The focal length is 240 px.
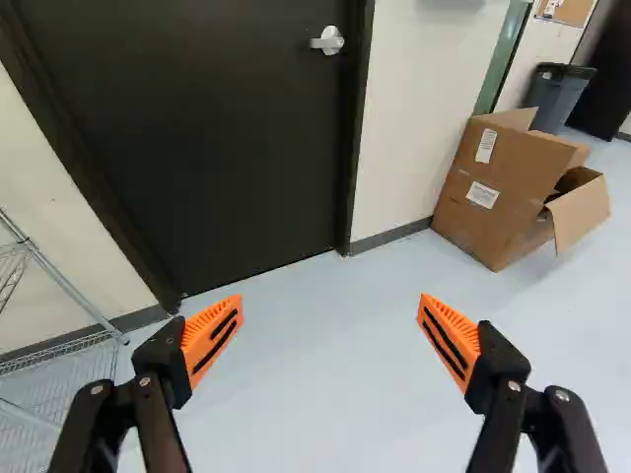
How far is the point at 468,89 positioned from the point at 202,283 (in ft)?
5.113

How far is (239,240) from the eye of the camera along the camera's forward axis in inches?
43.51

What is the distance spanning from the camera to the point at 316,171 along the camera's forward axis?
1078 mm

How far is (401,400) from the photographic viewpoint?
2.621 ft

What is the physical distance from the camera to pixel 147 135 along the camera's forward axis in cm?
75.1

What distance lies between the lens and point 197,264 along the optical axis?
1.078m

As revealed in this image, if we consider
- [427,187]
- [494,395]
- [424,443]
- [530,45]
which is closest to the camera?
[494,395]

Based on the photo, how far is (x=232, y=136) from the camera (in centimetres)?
85.4

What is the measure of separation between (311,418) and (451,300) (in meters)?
0.793

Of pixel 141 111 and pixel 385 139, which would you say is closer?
pixel 141 111

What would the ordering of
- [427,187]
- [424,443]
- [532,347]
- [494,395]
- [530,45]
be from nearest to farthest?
[494,395] < [424,443] < [532,347] < [427,187] < [530,45]

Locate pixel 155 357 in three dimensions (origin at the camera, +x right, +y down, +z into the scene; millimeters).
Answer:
(-76, 51, 107)

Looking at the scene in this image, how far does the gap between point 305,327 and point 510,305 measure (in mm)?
947

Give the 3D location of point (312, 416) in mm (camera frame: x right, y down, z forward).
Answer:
(-37, 556, 766)

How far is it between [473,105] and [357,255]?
3.112 feet

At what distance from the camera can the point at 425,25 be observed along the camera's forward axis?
0.838 m

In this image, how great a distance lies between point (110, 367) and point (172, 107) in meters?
0.968

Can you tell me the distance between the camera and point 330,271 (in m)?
1.250

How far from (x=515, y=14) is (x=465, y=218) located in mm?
927

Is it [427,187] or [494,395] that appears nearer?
[494,395]

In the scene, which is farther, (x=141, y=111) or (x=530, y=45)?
(x=530, y=45)

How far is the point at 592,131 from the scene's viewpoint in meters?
2.598

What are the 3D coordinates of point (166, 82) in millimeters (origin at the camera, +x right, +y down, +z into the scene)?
(-473, -493, 701)
